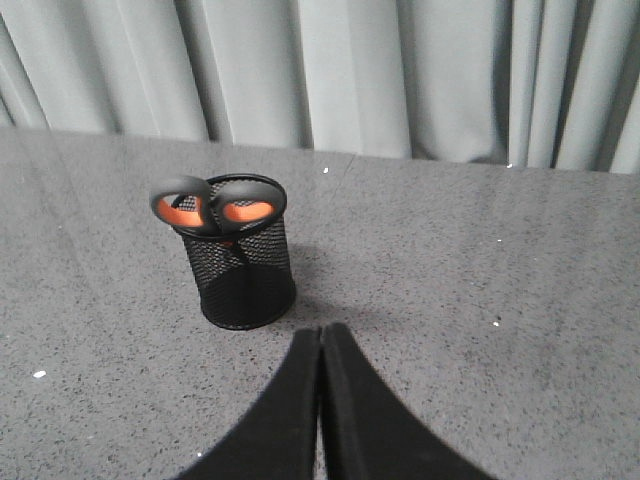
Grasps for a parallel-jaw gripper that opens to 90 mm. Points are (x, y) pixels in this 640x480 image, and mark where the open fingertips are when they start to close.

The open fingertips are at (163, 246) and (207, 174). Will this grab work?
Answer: Yes

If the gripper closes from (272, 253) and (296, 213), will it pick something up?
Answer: No

